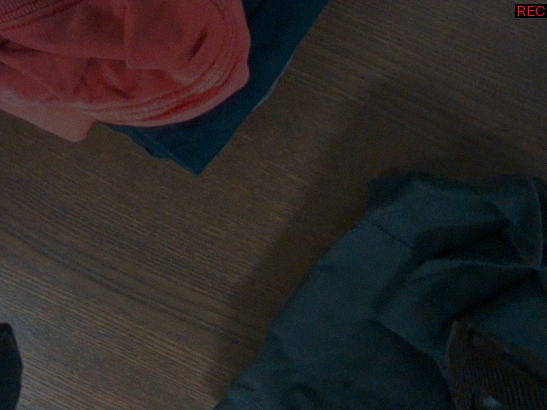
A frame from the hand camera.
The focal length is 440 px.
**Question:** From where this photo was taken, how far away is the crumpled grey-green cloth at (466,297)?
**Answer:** 26.7 cm

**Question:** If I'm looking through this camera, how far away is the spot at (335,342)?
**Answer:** 26.4 cm

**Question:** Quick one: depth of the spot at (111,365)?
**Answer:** 26.2 cm

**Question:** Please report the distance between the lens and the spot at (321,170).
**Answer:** 27.8 cm

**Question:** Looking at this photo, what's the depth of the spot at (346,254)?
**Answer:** 26.4 cm

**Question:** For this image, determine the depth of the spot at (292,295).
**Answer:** 26.6 cm

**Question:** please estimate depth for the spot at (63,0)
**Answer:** 16.8 cm

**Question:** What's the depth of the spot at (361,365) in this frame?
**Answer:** 26.6 cm

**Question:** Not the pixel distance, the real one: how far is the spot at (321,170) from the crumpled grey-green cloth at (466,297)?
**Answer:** 11.2 cm

